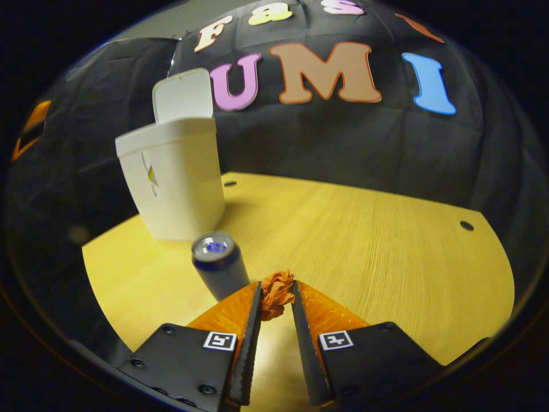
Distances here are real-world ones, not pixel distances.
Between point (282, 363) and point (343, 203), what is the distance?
46.5 cm

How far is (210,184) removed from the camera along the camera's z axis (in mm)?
406

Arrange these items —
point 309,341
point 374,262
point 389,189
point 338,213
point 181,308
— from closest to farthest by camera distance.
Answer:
point 309,341 < point 181,308 < point 374,262 < point 338,213 < point 389,189

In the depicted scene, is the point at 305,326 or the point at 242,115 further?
the point at 242,115

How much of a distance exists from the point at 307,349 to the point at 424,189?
0.66 metres

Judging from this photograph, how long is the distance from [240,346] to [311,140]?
2.193 feet

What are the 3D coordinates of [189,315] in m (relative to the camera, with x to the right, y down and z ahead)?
(-0.123, 0.171, 0.203)

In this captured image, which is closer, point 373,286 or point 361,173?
point 373,286

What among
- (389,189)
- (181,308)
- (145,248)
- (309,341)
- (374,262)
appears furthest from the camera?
(389,189)

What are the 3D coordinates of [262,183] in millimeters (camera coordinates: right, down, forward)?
(-45, -95, 704)

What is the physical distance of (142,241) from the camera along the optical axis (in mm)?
384

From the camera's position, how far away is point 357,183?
2.024ft

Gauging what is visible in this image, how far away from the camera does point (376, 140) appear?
1.664ft

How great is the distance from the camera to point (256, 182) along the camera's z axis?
2.347 feet

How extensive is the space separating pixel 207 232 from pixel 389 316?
378mm

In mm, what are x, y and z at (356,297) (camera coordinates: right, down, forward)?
(117, 142, 217)

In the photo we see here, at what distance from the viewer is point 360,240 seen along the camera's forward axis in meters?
0.34

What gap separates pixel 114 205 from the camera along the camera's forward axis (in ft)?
2.29

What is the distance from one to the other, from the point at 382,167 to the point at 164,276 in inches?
26.76

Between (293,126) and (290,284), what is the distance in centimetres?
62.7

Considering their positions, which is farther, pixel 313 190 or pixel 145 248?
pixel 313 190

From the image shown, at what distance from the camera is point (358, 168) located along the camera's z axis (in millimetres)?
589

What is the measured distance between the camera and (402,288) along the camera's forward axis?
214 millimetres
